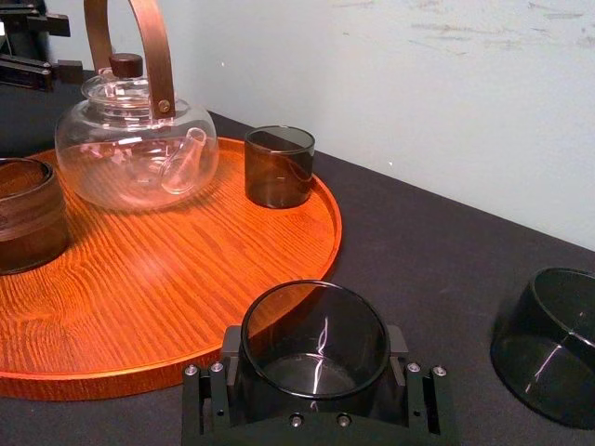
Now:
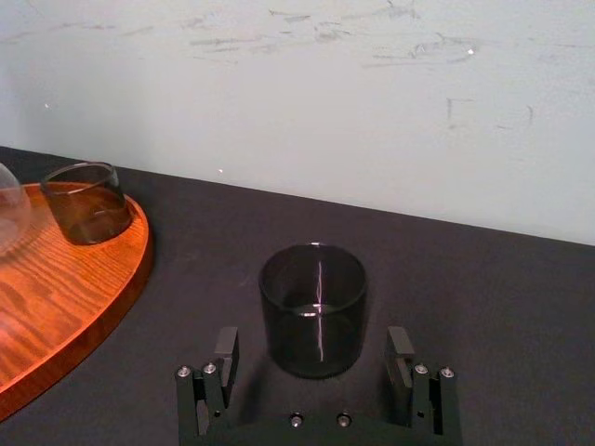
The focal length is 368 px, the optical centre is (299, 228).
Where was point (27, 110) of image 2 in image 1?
[202, 65]
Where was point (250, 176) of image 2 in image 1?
[425, 175]
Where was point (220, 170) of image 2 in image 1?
[390, 163]
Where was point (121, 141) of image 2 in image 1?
[289, 112]
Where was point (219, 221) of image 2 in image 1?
[398, 215]
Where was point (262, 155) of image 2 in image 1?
[450, 157]
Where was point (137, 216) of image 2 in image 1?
[316, 190]
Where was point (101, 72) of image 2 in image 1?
[296, 40]
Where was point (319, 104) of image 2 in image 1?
[547, 115]
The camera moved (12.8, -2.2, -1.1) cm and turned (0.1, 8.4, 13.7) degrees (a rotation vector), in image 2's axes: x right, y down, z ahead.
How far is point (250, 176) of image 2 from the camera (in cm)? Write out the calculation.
In image 1: (425, 175)
Lens distortion: small
Corrected for the turn = (425, 175) rotated by (-0.1, -8.4, -13.7) degrees = (352, 156)
Disparity in x = 352 - 250 = 102 px
Pixels from centre = 352 - 299 = 53 px
Depth = (focal length * move right - pixels from centre * move ahead) / disparity = (368 * 12.8 - 53 * (-1.1)) / 102 = (4710.4 - (-58.3)) / 102 = 4768.7 / 102 = 46.8 cm
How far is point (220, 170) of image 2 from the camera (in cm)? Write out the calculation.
In image 1: (390, 163)
Lens distortion: small
Corrected for the turn = (390, 163) rotated by (-0.1, -8.4, -13.7) degrees = (318, 152)
Disparity in x = 318 - 220 = 98 px
Pixels from centre = 318 - 299 = 19 px
Depth = (focal length * move right - pixels from centre * move ahead) / disparity = (368 * 12.8 - 19 * (-1.1)) / 98 = (4710.4 - (-20.9)) / 98 = 4731.3 / 98 = 48.3 cm
